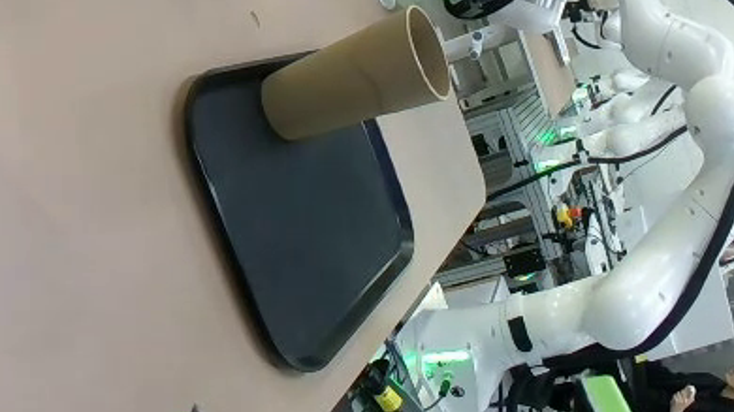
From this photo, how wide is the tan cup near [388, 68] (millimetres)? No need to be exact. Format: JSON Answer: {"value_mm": 71}
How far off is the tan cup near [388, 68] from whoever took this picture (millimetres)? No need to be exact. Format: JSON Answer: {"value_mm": 549}
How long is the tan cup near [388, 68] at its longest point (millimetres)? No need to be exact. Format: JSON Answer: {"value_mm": 171}
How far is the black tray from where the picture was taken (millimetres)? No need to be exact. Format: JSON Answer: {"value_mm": 641}
